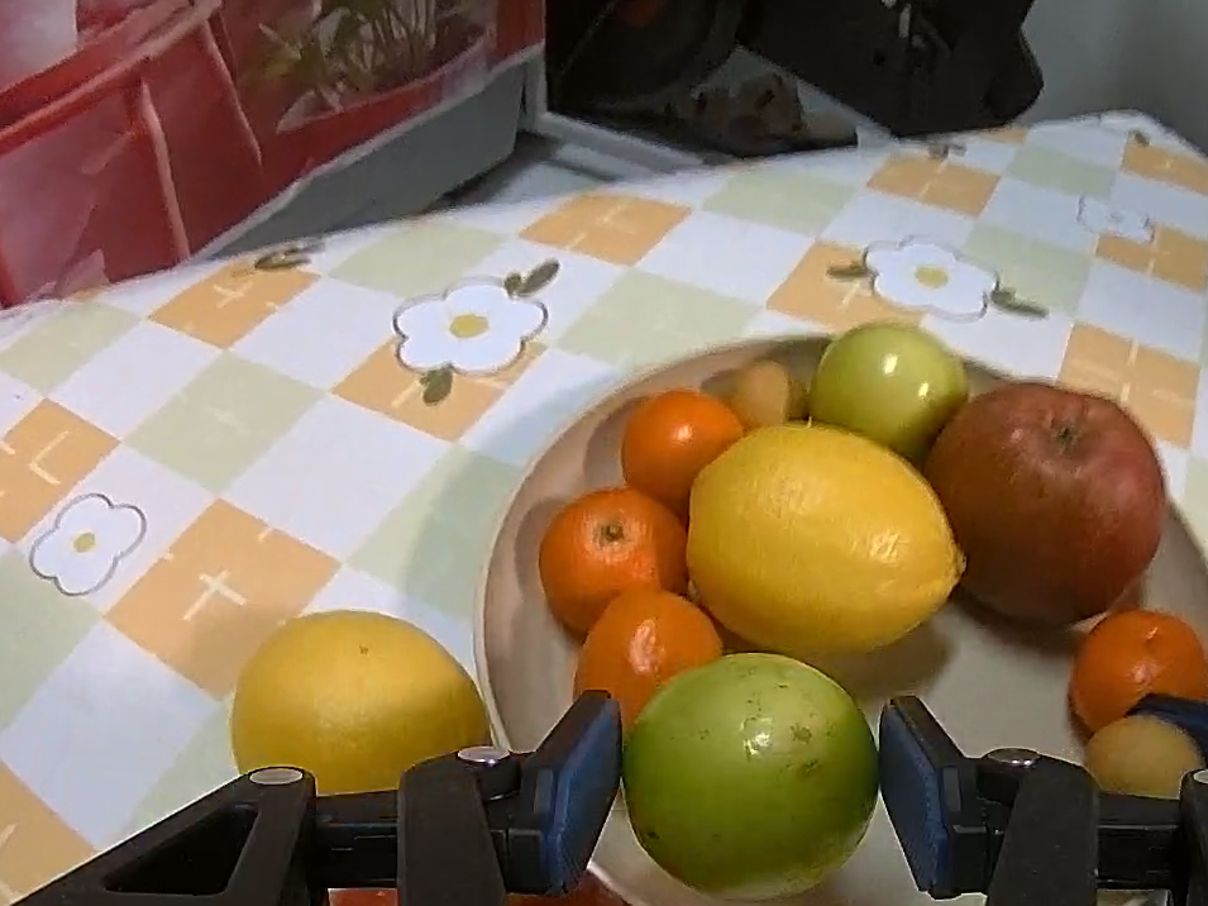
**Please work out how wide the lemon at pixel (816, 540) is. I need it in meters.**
Looks like 0.061 m.

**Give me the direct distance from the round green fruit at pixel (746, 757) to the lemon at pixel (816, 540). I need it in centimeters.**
They're about 8.2 cm apart.

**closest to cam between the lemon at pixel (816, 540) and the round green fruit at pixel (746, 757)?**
The round green fruit is in front.

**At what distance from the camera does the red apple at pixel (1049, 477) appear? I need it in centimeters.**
It's about 22.2 cm away.

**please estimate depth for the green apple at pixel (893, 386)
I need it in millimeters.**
Estimated at 253 mm.

